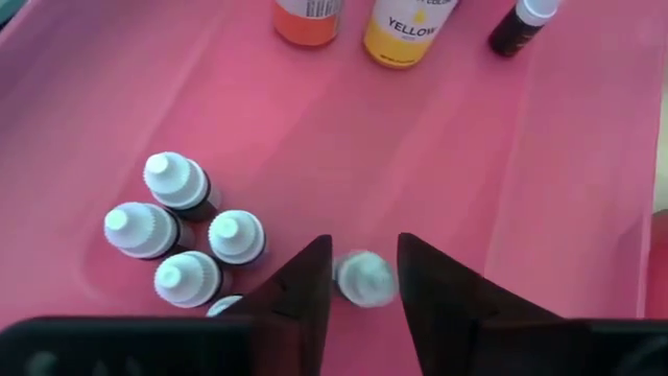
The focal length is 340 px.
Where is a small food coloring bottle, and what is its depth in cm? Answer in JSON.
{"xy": [365, 281], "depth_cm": 11.1}
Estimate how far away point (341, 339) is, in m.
0.14
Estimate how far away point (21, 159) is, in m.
0.14
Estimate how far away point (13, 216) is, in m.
0.13
